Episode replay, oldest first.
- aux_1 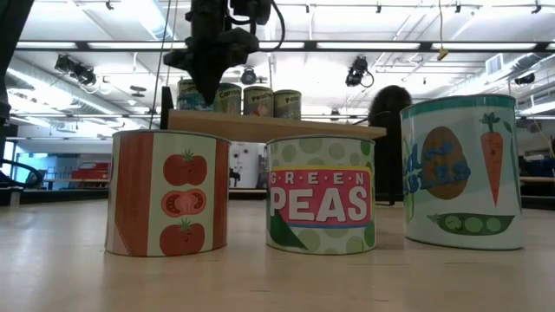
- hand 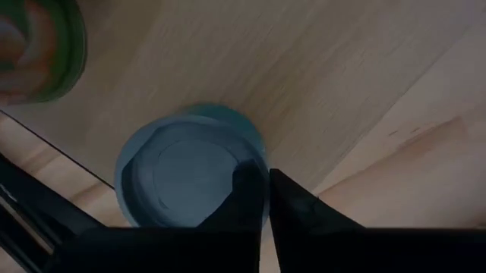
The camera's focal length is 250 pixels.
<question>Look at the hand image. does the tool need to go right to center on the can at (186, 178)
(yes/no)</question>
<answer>No</answer>
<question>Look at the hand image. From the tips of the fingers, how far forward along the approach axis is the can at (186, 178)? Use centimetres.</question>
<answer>0.7</answer>
